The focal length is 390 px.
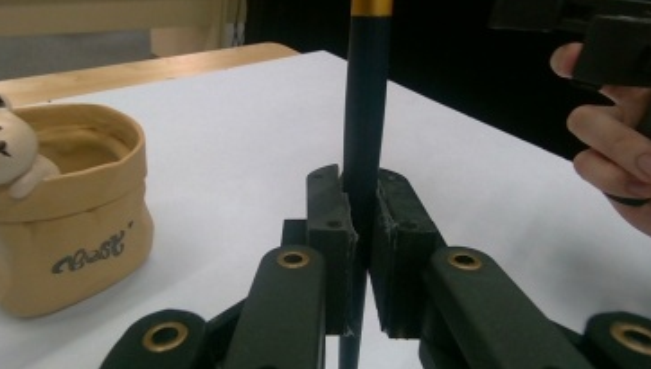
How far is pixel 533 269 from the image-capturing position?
0.293 metres

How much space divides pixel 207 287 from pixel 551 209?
0.317 meters

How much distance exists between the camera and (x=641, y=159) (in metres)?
0.213

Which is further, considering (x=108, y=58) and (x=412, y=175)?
(x=108, y=58)

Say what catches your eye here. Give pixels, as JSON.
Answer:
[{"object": "dark pencil", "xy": [360, 161]}]

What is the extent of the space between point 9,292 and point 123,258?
4.7 centimetres

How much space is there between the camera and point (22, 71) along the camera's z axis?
5.751 ft

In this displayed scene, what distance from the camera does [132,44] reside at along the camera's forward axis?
2.231m

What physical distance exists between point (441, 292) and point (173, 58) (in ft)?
1.778

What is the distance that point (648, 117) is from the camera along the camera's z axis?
0.225 metres

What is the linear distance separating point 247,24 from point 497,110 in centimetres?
97.6

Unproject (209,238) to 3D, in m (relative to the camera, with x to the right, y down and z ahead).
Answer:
(-0.075, 0.035, 0.247)

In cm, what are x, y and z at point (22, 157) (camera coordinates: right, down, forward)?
(-10.8, -1.0, 13.5)

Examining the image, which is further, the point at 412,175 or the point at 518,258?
the point at 412,175

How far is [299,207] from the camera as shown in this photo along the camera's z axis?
0.958 feet

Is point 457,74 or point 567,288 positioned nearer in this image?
point 567,288

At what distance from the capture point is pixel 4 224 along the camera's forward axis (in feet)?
0.487

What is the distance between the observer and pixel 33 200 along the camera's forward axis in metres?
0.147
